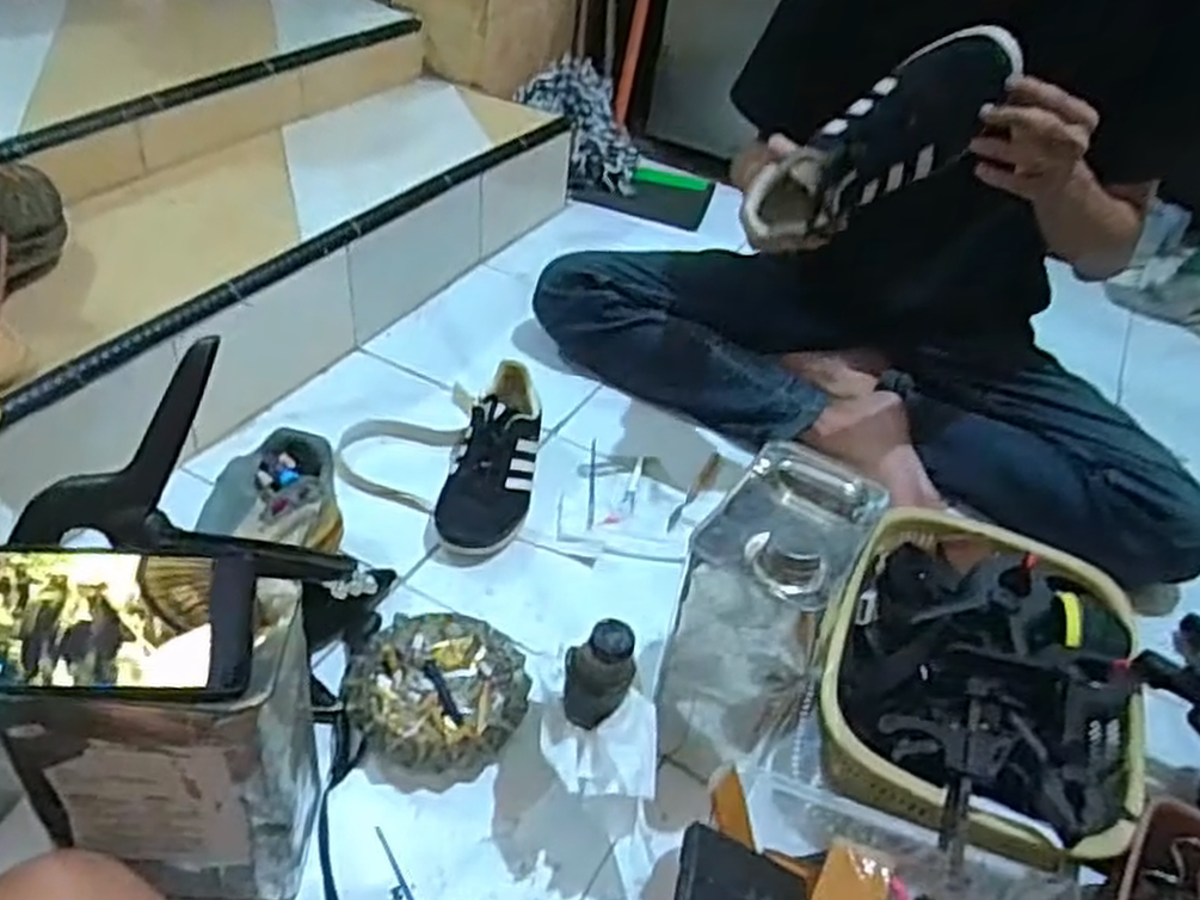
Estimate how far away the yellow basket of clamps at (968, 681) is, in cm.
80.9
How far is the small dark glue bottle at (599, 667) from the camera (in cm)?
67.6
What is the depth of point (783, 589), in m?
0.700
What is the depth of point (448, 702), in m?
0.772
